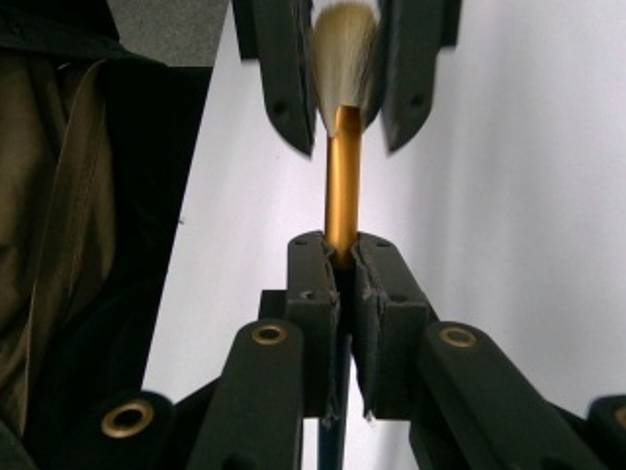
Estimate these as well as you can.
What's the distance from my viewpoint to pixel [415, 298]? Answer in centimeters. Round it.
8 centimeters
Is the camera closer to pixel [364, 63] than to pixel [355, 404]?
yes
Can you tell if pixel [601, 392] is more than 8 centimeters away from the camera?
yes
